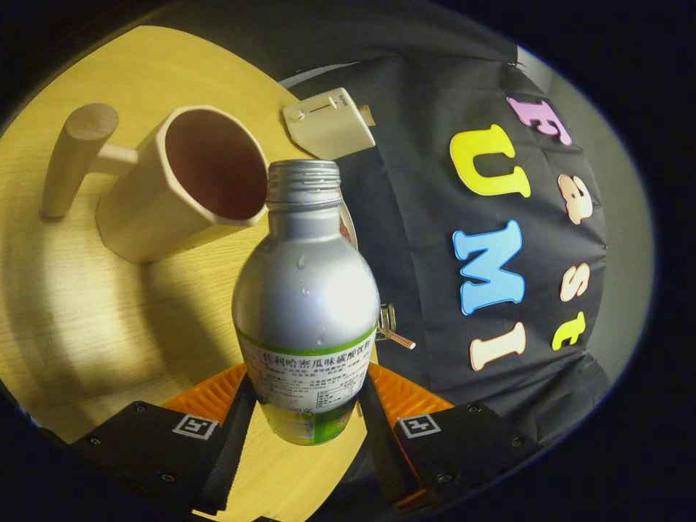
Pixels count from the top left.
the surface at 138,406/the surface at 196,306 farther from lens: the surface at 196,306
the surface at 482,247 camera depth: 0.735 m
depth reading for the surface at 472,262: 0.748 m
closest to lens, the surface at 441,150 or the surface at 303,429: the surface at 303,429
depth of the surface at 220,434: 0.055 m
